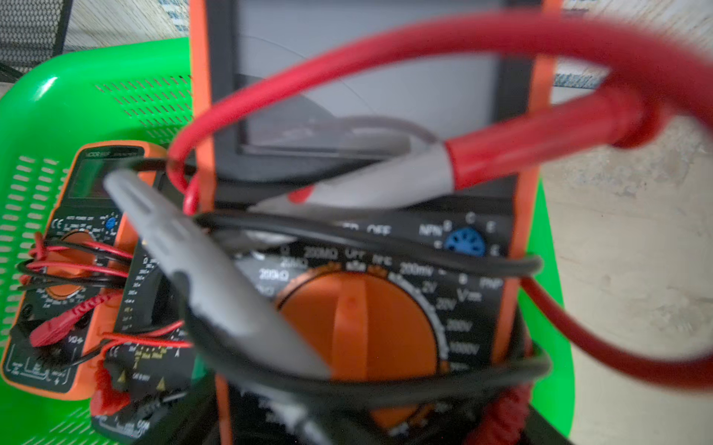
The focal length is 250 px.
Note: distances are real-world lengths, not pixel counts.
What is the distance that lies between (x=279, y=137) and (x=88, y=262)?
0.198 meters

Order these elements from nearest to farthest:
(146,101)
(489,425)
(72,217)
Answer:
(489,425) → (72,217) → (146,101)

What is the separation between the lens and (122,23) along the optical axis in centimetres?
29.0

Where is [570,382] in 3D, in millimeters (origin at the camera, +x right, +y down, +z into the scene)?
(105, 73, 120)

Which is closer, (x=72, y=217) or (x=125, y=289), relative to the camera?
(x=125, y=289)

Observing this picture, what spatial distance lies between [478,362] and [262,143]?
0.080m

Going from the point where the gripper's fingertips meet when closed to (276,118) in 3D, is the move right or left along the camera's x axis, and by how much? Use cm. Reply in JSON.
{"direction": "left", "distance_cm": 2.1}

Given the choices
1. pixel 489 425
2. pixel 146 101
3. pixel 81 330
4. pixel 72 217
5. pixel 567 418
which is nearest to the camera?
pixel 489 425

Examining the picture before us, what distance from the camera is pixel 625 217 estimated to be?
0.225 meters

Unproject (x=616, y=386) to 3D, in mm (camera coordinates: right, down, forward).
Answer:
(212, 124, 200)

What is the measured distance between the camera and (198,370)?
128 millimetres

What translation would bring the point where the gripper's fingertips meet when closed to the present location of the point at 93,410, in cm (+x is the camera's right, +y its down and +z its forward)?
(-13.2, 3.9, 3.1)

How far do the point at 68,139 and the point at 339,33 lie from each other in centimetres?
28.0

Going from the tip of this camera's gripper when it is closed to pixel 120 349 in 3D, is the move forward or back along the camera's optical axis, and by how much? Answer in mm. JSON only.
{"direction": "forward", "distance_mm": 52}

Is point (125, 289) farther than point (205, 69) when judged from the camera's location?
Yes

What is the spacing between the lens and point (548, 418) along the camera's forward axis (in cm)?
11.9

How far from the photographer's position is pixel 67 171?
0.709 ft

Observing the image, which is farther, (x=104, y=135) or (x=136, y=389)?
(x=104, y=135)

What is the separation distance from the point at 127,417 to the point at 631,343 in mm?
355

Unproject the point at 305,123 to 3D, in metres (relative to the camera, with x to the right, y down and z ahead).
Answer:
(-0.012, -0.024, 0.067)

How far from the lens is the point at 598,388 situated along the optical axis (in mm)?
201

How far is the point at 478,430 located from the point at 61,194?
30.3 cm

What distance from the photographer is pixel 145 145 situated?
0.196 m

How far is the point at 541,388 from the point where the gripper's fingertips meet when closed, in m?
0.100

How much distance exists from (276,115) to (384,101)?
0.096 ft

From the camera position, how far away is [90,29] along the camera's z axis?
30.7cm

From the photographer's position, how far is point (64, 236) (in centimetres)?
18.5
